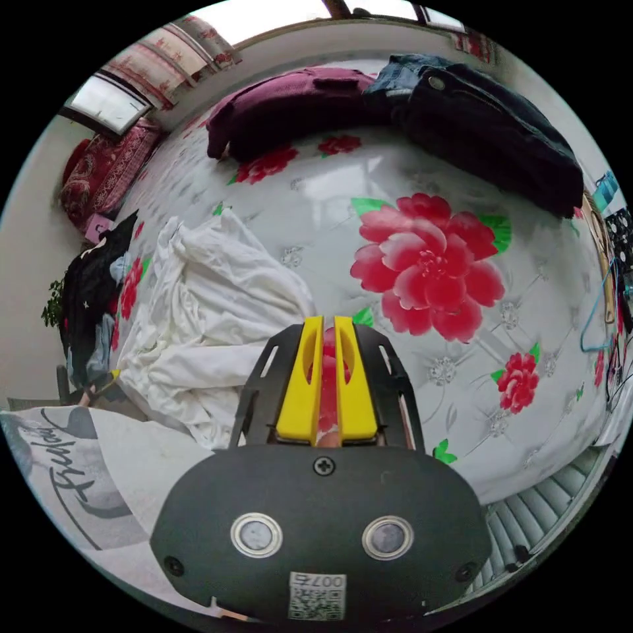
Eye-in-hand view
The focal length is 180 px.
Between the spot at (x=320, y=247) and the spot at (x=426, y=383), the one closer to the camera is the spot at (x=426, y=383).
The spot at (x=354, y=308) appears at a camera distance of 0.249m.
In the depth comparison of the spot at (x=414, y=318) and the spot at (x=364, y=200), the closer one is the spot at (x=414, y=318).
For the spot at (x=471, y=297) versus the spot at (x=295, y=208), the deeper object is the spot at (x=295, y=208).
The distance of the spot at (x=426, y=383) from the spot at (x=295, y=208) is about 0.352m.
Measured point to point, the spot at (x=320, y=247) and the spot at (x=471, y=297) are 0.240m apart.
